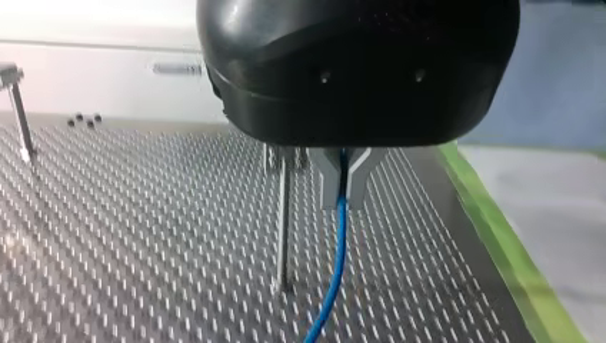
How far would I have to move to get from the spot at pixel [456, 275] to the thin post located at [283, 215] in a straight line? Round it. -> Close to 7 inches.
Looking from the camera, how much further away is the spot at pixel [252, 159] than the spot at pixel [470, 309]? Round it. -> Looks like 10 inches.
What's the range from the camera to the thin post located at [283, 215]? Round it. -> 13 inches, roughly.
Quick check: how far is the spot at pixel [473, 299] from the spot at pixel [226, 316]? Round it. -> About 8 inches.
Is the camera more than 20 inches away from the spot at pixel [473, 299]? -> No
